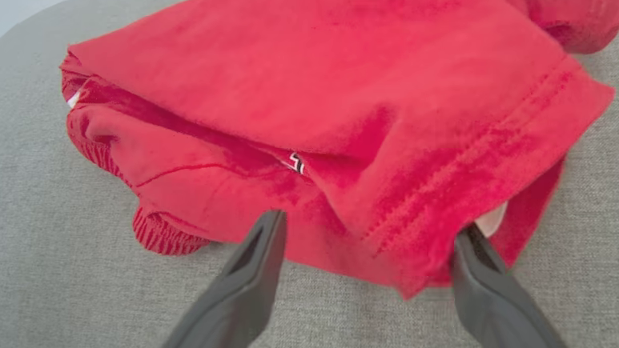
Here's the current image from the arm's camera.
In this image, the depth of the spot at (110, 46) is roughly 9.8 inches.
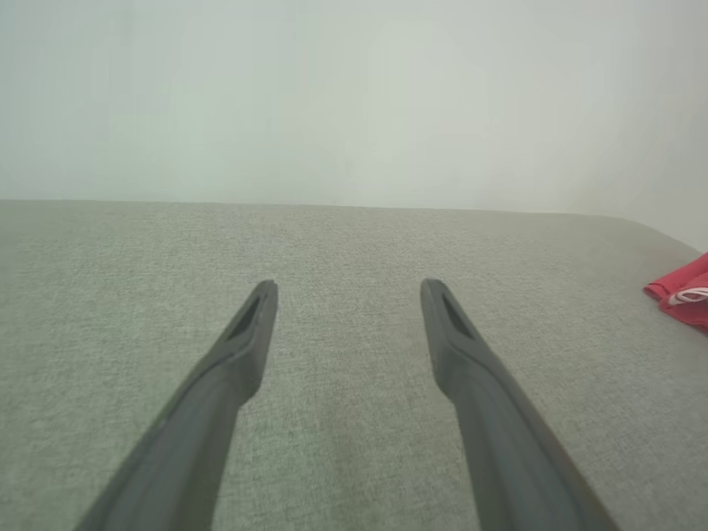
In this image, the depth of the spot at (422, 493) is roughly 5.1 inches.
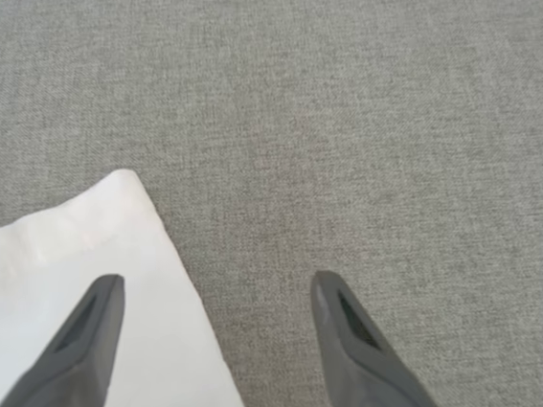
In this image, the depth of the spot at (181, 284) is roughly 5.6 inches.
